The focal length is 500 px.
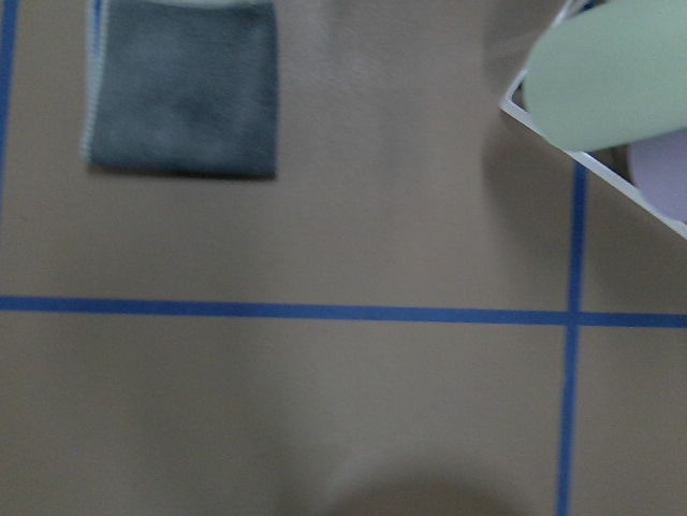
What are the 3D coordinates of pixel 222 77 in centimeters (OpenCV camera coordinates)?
(-8.3, -12.1, 33.6)

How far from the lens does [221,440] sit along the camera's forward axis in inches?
13.29

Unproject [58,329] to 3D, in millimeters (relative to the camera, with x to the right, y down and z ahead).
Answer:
(-191, 49, 331)

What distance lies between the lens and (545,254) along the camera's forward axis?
0.357m

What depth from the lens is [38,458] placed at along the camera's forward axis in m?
0.328

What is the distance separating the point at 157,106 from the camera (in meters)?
0.329

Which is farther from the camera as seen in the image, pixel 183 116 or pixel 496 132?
pixel 496 132

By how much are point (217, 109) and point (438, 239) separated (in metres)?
0.176

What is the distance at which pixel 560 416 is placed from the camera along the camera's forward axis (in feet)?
1.168

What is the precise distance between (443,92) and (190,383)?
0.878 ft

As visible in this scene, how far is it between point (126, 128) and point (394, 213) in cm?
18.8

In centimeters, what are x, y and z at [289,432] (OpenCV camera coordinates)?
(-3.8, 12.1, 34.1)

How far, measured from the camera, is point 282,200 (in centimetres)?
34.3

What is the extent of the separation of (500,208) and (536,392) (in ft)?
0.441

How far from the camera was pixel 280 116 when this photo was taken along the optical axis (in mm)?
344

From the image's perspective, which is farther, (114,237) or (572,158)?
(572,158)

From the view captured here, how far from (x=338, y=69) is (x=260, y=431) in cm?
25.6

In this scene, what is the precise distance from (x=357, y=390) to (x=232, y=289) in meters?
0.111

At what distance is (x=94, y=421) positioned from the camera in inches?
13.05

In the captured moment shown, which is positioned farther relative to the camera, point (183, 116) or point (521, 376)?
point (521, 376)

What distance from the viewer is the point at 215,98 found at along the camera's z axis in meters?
0.334
